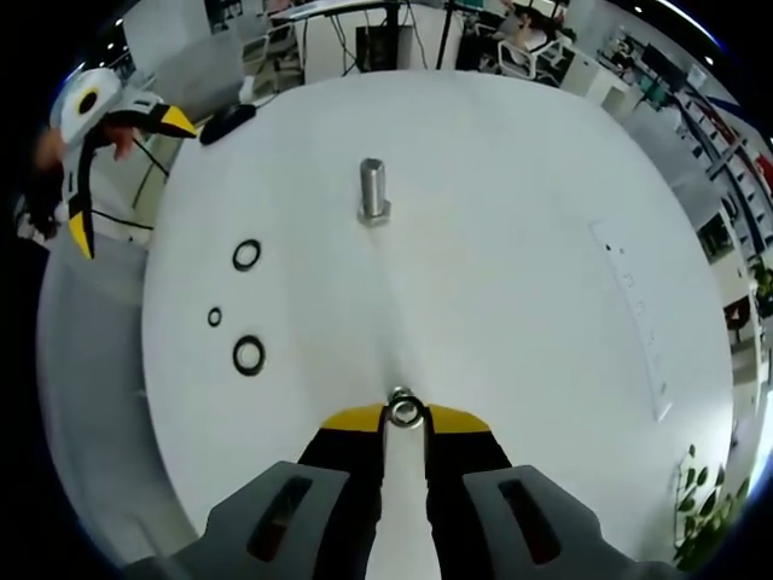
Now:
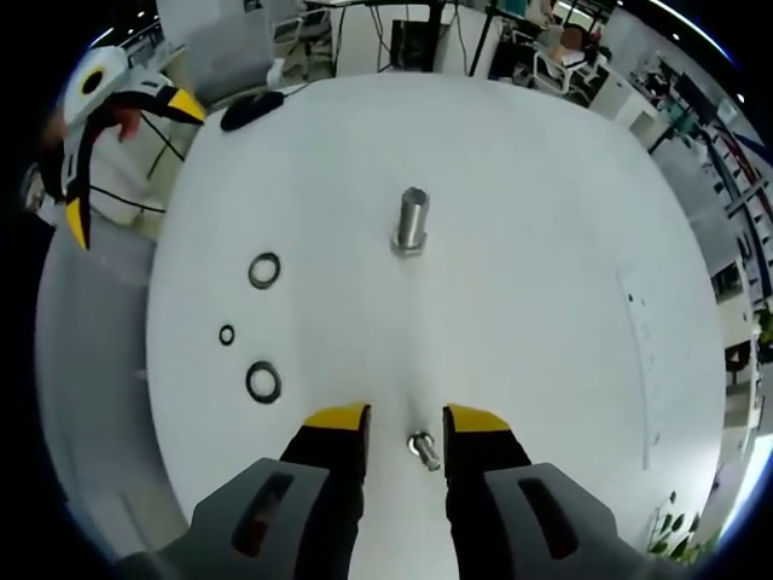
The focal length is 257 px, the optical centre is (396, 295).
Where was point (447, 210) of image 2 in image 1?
[411, 184]
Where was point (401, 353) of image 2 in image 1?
[375, 314]
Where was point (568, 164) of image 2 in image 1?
[531, 135]
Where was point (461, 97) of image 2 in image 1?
[425, 87]
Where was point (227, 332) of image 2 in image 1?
[215, 315]
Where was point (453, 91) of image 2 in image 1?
[417, 83]
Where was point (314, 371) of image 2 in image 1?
[295, 339]
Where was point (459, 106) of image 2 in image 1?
[420, 95]
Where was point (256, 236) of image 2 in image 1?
[237, 225]
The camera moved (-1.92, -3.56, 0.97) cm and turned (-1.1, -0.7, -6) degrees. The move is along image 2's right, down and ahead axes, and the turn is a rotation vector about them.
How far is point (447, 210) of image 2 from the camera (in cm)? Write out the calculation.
Same point in image 1: (411, 184)
Lens distortion: too large to triangulate
Depth ≈ 24.0 cm
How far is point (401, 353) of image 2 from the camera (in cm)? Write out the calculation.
Same point in image 1: (375, 314)
Lens distortion: small
Corrected for the turn = (375, 314) rotated by (1.1, 0.7, 6) degrees = (377, 307)
Disparity in y = 307 - 353 = -46 px
Pixels from centre = 307 - 295 = 12 px
Depth = (focal length * move down - pixels from centre * move ahead) / disparity = (257 * (-3.56) - 12 * 0.97) / (-46) = (-914.92 - 11.64) / (-46) = -926.56 / (-46) = 20.1 cm
